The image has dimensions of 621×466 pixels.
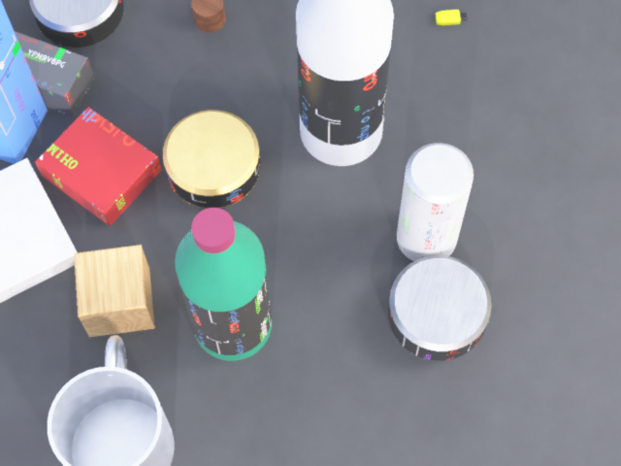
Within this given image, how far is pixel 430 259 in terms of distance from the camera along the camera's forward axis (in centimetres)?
102.3

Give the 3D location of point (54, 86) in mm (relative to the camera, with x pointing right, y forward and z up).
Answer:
(-230, 1090, 131)

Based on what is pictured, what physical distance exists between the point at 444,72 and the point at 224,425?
39.1 cm

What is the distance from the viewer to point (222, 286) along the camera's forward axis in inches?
34.86

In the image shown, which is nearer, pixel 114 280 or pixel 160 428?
pixel 160 428

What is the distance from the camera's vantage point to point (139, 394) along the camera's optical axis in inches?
38.68

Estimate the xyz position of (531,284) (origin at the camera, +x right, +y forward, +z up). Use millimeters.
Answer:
(191, 1050, -45)

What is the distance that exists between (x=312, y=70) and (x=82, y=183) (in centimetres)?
24.0

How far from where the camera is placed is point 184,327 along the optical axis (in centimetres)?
103.8

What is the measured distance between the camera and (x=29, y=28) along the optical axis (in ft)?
3.81

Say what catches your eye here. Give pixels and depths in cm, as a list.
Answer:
- cube (114, 290): 99.2 cm

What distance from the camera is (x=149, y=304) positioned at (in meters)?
1.02

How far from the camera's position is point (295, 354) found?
102.7 centimetres

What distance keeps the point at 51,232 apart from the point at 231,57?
242 millimetres

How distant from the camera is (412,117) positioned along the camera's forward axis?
1.12 m

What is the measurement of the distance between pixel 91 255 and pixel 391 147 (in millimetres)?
291

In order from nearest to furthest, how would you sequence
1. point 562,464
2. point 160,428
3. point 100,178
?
point 160,428
point 562,464
point 100,178
